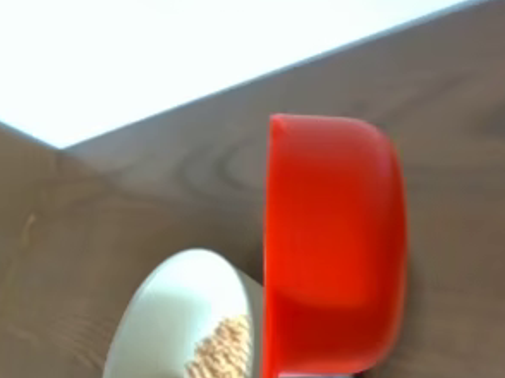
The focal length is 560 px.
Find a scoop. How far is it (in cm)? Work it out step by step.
Pixel: (337, 208)
Edges: (265, 278), (404, 282)
Apparent span = √((404 − 265)² + (282 − 278)²) = 139 px
Real span ≈ 2.5 cm
Depth = focal length × real span ÷ apparent span = 560 × 2.5 ÷ 139 = 10.1 cm
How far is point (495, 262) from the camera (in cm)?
32.8
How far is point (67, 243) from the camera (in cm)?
87.4
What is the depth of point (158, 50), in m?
0.602
